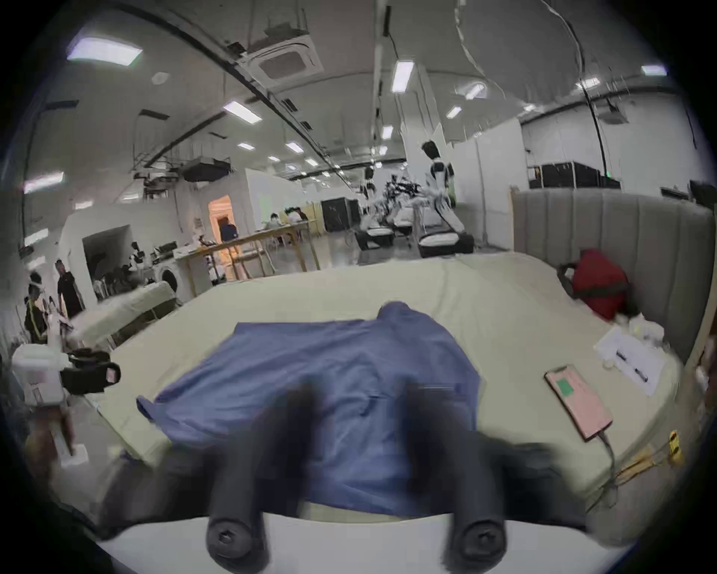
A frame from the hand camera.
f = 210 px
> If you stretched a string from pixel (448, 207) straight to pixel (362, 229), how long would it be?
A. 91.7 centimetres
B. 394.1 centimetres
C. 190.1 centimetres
C
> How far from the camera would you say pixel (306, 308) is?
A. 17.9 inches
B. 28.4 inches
B
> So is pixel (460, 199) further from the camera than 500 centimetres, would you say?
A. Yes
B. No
B
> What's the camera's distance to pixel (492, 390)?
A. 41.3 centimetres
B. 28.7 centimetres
B
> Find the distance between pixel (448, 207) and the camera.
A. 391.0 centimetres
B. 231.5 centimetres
B
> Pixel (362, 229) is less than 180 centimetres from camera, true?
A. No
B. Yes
A
